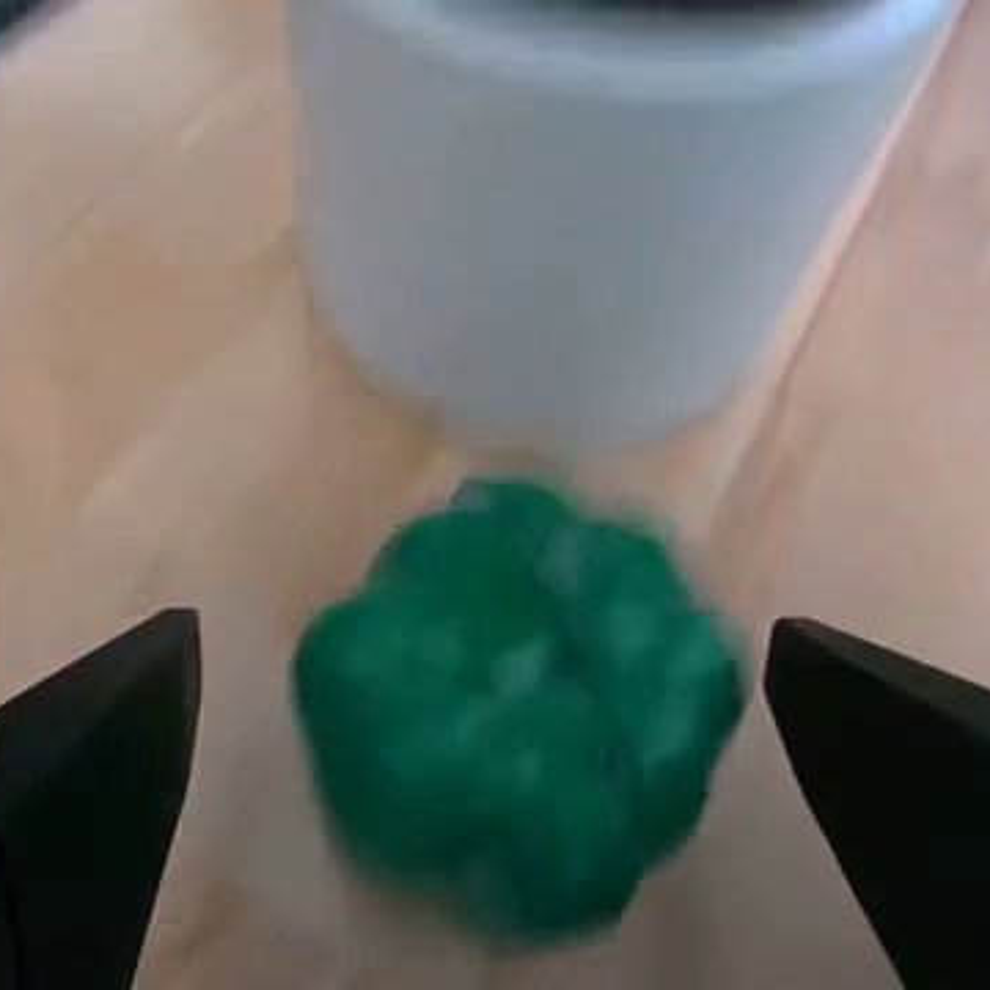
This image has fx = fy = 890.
The dark green toy vegetable seen at column 521, row 683 has a width of 42 mm.
